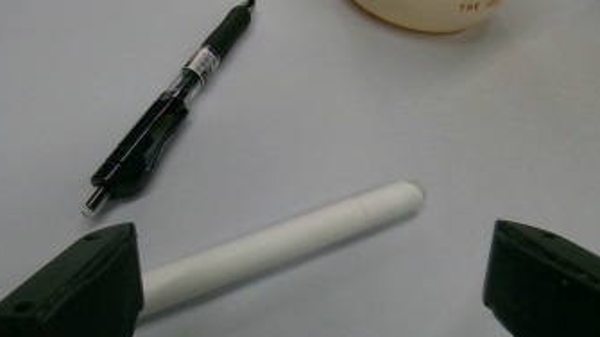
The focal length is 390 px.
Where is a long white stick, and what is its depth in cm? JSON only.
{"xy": [282, 242], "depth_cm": 13.2}
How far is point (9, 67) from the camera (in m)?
0.173
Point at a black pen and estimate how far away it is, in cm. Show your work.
Pixel: (169, 108)
Opposite edges: (157, 97), (184, 118)
Apparent size = √((184 - 157)² + (118 - 97)²) = 34 px
True size ≈ 1.3 cm
Depth = focal length × true size / apparent size = 390 × 1.3 / 34 = 14.9 cm
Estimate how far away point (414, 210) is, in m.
0.156
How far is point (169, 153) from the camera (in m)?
0.158
